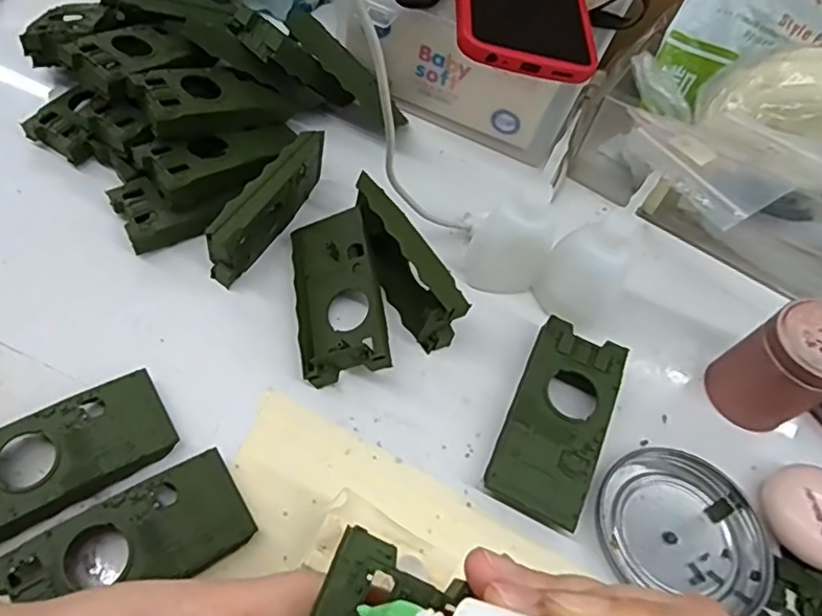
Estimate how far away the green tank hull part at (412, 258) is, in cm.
35.3
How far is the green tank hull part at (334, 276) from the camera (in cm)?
34.9
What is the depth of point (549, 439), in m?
0.309
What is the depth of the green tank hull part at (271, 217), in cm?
37.3
